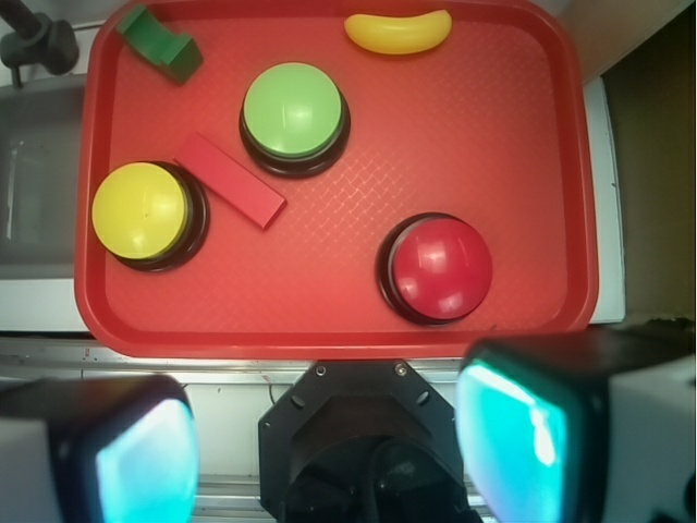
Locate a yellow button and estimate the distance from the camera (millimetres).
(142, 210), 249 millimeters
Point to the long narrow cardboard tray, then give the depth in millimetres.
Long narrow cardboard tray not visible.
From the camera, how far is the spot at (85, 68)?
294 millimeters.
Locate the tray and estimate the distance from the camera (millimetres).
(501, 131), 293 millimeters
